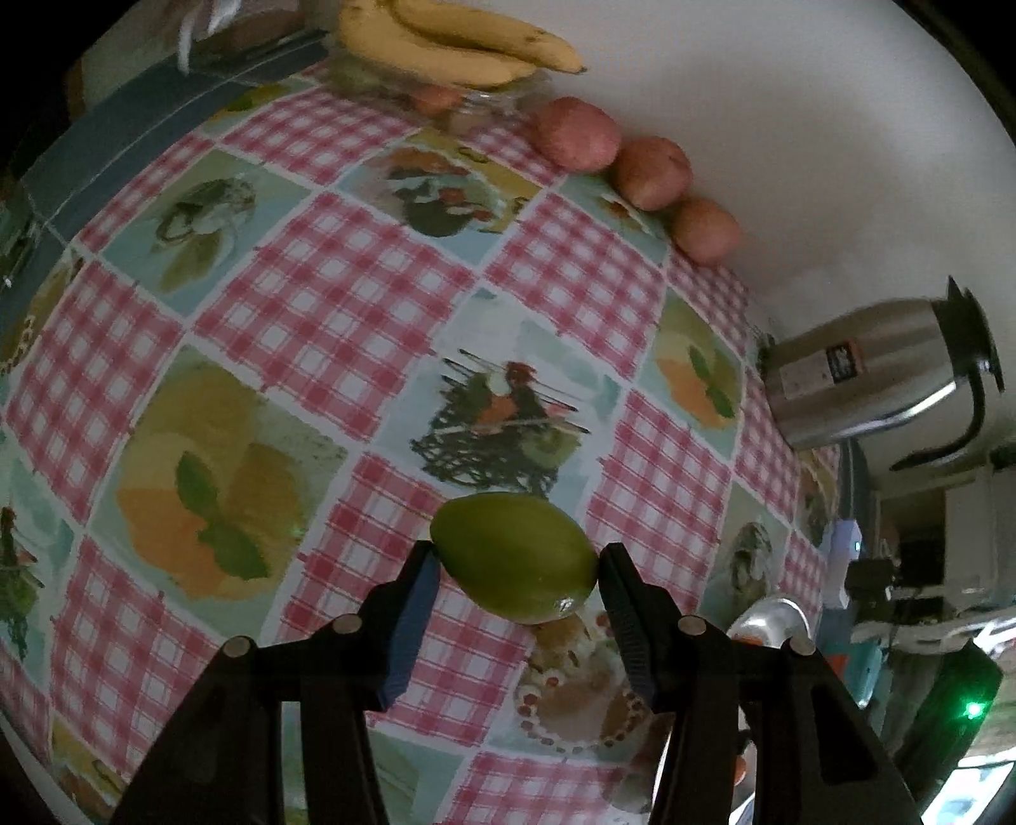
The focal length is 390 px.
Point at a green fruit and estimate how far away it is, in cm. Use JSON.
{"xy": [514, 556], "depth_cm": 10.0}
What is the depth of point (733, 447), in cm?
29.0
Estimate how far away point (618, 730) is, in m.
0.201
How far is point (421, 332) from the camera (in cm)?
20.0
